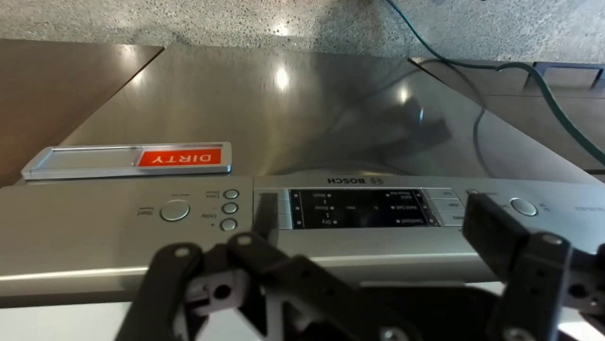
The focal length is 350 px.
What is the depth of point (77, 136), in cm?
38.2
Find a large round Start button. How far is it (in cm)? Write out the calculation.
Location: (175, 210)
Edge pixels: (159, 211), (189, 211)
Apparent span = 189 − 159 = 30 px
Real span ≈ 2.3 cm
Distance from the camera = focal length × real span / apparent span = 350 × 2.3 / 30 = 26.8 cm
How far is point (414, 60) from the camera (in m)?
0.901
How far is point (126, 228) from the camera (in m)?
0.251
